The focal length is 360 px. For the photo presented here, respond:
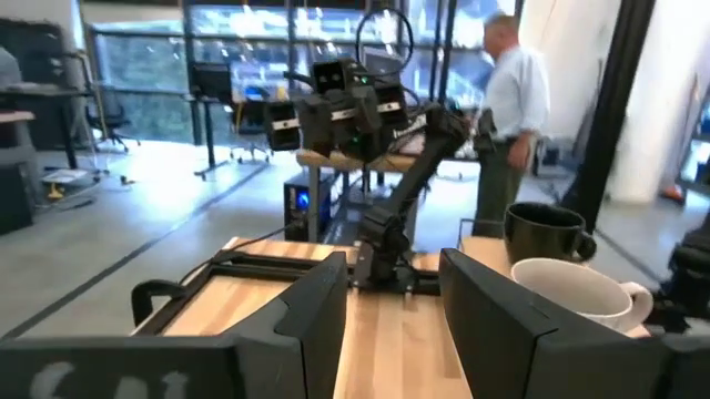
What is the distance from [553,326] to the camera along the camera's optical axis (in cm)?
6.1

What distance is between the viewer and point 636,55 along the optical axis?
1.964 feet

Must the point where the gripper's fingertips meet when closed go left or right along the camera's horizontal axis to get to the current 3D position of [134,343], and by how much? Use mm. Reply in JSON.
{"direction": "left", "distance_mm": 32}

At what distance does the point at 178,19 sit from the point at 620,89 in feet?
17.244

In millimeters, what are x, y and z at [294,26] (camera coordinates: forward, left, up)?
(4527, 809, 2246)

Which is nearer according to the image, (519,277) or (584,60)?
(519,277)

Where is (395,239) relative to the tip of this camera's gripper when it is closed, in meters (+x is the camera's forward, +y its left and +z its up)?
(0.601, -0.063, -0.053)

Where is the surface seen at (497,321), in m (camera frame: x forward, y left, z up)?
(0.070, -0.027, -0.023)

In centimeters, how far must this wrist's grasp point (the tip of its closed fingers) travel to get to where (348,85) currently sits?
42.6

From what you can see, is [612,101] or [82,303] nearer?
[612,101]

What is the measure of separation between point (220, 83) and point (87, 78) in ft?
4.376

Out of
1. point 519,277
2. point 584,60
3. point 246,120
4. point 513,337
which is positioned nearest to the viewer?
point 513,337

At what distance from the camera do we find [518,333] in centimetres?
6.3

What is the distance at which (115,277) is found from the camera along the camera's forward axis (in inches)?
89.01

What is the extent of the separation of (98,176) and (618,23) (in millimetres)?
4753

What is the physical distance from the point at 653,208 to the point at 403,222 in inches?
177.25

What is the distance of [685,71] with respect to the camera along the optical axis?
3.413 m

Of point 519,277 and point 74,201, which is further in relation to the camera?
point 74,201

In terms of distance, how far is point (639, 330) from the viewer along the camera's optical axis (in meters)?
0.425

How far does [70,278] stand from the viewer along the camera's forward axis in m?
2.217

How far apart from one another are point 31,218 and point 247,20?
3194mm

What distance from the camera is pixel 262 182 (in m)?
4.275

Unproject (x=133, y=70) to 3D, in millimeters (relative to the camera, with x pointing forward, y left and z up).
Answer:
(4668, 2948, 1745)

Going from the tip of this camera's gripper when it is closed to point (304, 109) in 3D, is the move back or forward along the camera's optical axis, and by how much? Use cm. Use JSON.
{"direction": "forward", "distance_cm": 33.3}

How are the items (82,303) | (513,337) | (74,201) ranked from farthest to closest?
(74,201) > (82,303) > (513,337)

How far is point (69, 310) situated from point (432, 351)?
2.190m

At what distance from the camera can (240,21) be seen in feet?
14.812
